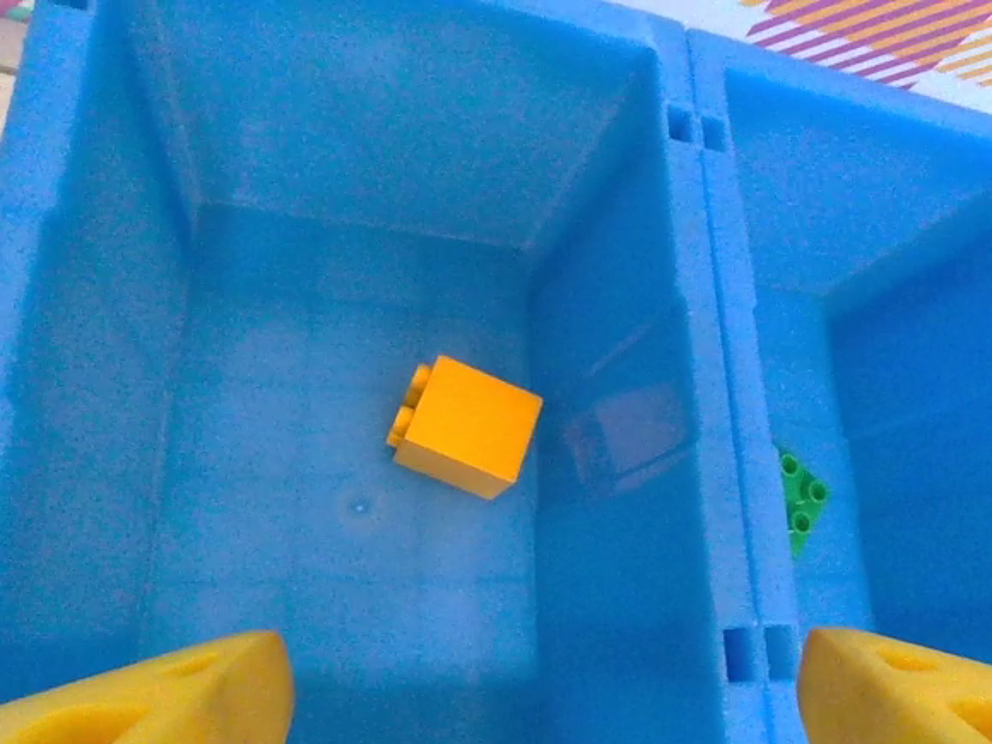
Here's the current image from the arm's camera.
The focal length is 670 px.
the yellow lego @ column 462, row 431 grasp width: 4.5 cm
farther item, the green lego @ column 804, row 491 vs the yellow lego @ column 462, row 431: The green lego
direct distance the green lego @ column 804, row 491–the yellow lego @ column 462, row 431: 14.4 cm
